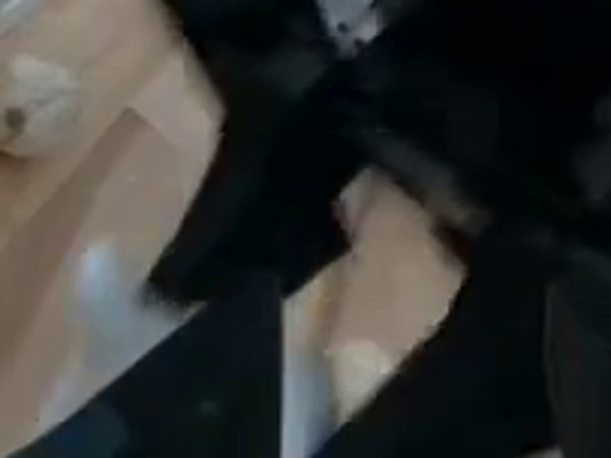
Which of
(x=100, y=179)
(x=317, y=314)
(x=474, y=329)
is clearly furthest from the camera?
(x=317, y=314)

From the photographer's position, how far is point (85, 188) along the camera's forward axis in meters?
0.431

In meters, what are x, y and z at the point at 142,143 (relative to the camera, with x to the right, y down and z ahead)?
(-0.078, -0.042, 0.474)

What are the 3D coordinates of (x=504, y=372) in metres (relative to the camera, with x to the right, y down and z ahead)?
(0.035, 0.025, 0.171)

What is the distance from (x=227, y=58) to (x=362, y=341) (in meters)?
0.279

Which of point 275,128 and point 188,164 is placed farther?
point 188,164

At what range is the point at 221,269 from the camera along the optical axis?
0.701 feet

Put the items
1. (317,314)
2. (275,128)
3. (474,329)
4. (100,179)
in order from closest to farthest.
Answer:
(474,329) < (275,128) < (100,179) < (317,314)

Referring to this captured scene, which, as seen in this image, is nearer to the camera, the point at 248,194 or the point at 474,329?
the point at 474,329

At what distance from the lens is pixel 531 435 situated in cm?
18.3

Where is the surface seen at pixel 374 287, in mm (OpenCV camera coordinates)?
(38, 31, 532)

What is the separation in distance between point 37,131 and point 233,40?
20.2 centimetres

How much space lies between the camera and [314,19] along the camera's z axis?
8.97 inches

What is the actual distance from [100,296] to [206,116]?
149 millimetres

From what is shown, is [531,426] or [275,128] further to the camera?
[275,128]

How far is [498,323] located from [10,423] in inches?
8.93

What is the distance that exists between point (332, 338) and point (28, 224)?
0.528 ft

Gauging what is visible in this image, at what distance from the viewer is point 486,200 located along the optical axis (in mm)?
199

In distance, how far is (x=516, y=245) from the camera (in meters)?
0.172

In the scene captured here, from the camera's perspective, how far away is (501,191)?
0.195 metres

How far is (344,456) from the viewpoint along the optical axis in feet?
0.570

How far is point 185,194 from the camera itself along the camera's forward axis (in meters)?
0.474

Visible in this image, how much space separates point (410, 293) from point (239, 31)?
1.123 ft
